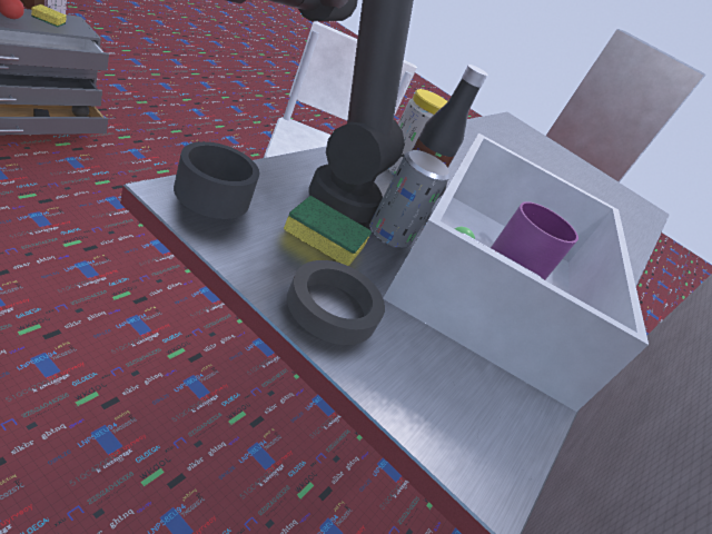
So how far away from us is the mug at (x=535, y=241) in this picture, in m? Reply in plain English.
I'd say 0.70m.
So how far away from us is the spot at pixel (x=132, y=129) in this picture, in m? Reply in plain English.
I'd say 2.47m.
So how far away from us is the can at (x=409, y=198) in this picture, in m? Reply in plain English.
I'd say 0.67m.
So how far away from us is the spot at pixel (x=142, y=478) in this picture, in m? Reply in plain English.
I'd say 1.29m.
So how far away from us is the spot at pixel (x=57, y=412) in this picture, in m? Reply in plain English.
I'd say 1.33m.
